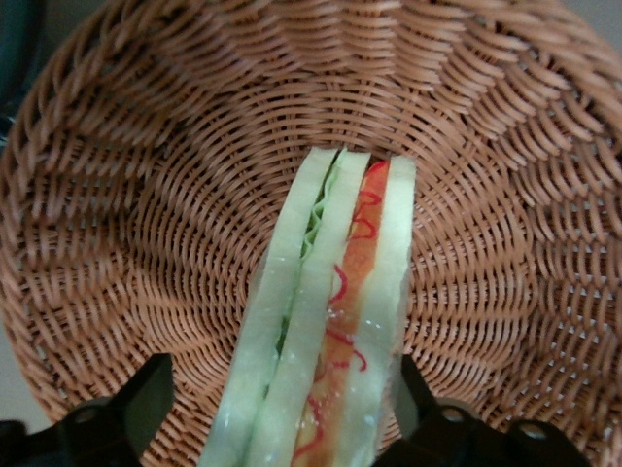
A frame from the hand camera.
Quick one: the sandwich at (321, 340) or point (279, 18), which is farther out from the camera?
point (279, 18)
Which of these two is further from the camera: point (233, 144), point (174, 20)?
point (233, 144)
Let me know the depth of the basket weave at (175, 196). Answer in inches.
~7.6 in
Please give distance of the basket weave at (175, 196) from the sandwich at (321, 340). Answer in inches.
~4.5 in
